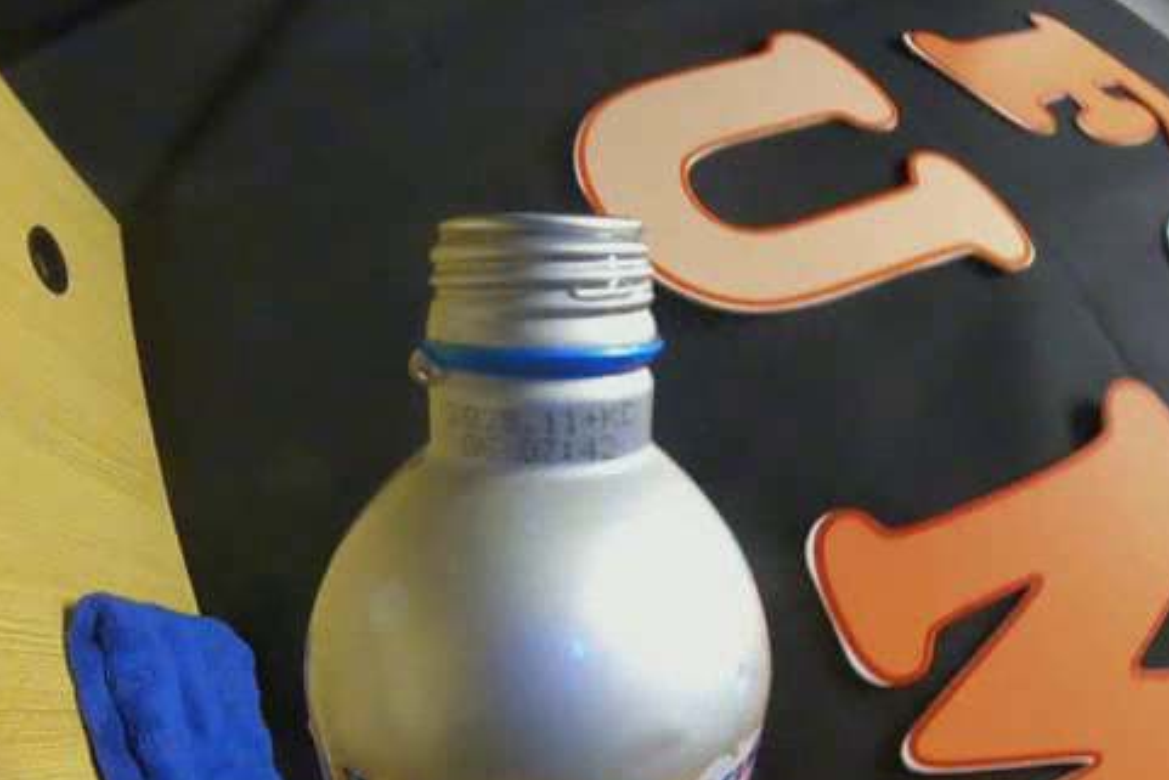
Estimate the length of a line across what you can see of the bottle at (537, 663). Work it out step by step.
Actual size ≈ 5.8 cm
Edges: (307, 663), (769, 663)
Size in the image = 769 - 307 = 462 px
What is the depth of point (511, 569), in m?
0.085
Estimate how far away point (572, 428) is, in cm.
8.8
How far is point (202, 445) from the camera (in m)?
0.517
